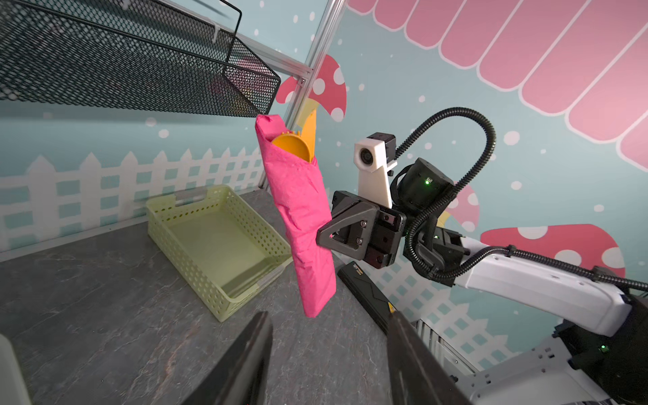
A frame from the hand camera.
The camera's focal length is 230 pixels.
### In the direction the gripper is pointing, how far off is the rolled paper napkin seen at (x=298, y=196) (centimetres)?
12.7cm.

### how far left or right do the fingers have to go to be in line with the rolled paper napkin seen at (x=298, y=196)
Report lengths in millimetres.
25mm to the left.

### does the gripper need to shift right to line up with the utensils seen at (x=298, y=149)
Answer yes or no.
No.

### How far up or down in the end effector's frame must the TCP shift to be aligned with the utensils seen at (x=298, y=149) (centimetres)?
3.1cm up.

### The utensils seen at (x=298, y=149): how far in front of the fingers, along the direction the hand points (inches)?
5.5in.

